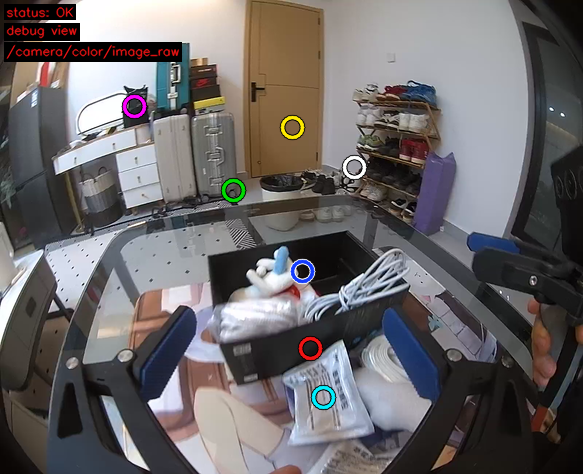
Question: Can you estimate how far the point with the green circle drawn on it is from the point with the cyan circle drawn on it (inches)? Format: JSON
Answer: {"estimate_in": 75.4}

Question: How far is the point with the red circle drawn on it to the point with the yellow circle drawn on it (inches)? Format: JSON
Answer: {"estimate_in": 100.5}

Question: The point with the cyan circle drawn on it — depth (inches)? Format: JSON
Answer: {"estimate_in": 5.9}

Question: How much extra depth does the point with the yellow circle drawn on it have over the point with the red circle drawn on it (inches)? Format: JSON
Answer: {"estimate_in": 84.1}

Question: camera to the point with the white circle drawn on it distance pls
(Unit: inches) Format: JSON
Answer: {"estimate_in": 87.0}

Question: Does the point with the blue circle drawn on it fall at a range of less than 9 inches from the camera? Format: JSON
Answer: {"estimate": false}

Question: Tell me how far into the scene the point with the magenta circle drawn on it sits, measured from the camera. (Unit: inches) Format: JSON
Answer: {"estimate_in": 46.6}

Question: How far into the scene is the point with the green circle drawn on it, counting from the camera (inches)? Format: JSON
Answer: {"estimate_in": 74.5}

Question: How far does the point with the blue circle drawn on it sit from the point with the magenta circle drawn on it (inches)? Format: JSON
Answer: {"estimate_in": 74.0}

